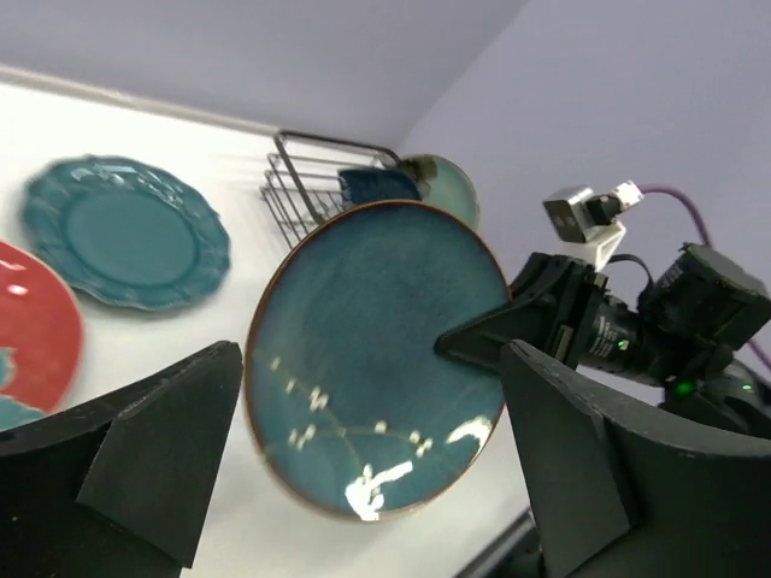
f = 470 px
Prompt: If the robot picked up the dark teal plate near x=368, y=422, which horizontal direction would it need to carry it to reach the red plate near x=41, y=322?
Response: left

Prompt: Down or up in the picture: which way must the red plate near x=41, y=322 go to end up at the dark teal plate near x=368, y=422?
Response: down

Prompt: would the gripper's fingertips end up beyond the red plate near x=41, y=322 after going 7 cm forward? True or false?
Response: false

